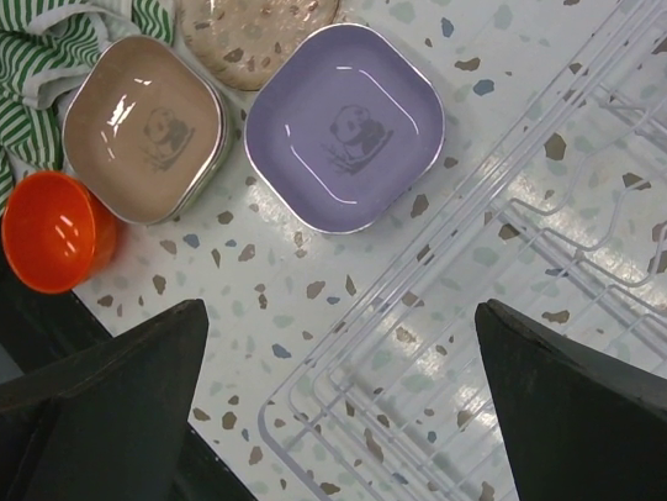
**To place the lilac plate @ (343, 130) at the tan plate @ (146, 121), which direction across the image would it travel, left or right?**
left

**Is the lilac plate @ (343, 130) too big across to fit between gripper fingers set to 9 centimetres? Answer yes or no.**
yes

